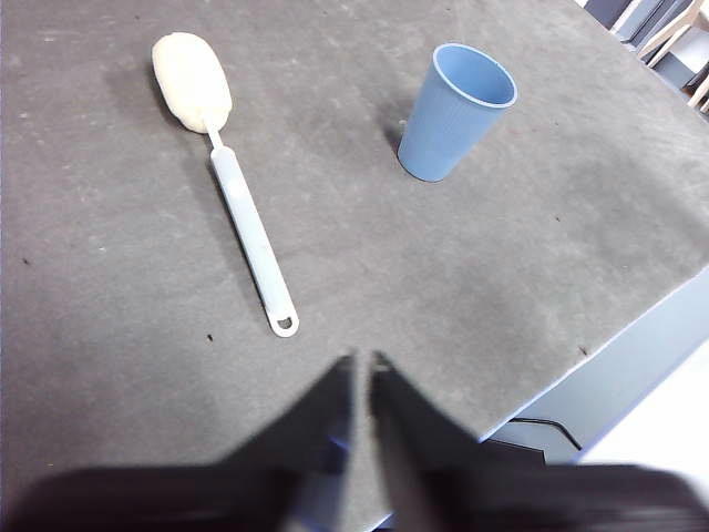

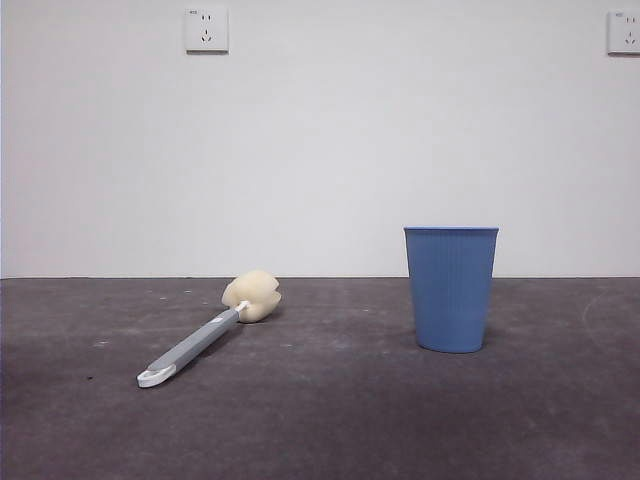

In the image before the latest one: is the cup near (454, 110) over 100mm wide no
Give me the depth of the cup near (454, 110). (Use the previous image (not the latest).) roughly 432mm
